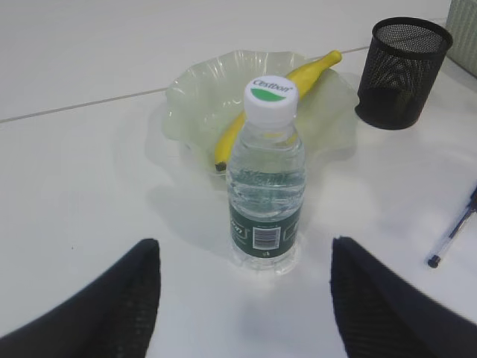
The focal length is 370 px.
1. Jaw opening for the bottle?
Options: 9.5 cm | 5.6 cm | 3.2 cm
5.6 cm
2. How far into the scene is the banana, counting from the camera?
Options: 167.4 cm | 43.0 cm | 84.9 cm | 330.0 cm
43.0 cm
